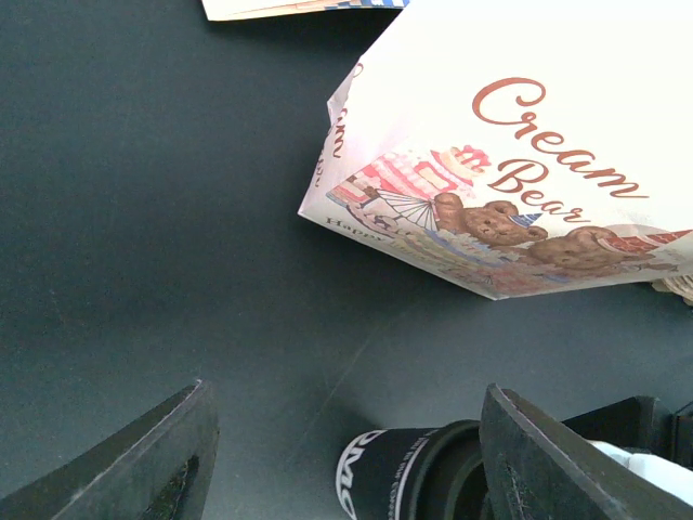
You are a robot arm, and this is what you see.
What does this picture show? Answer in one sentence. It shows a white bag printed with teddy bears and the words "Cream Bear" on a dark surface, with a black cylindrical item and two gripper fingers at the bottom.
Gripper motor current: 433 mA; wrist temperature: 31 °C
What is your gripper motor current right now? My gripper motor current is 433 mA.
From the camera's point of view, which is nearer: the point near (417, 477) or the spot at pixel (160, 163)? The point near (417, 477)
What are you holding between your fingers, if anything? I don't appear to be holding anything; my fingers are open.
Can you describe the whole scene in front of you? I'm looking down at a dark, lightly scratched surface. A white package with brown lettering and teddy bears in party hats lies at the upper right, and part of another pale paper item shows at the top edge. Near the bottom, a black cylindrical object with white lettering is partly hidden behind my right finger, with something white and other black parts beside it.
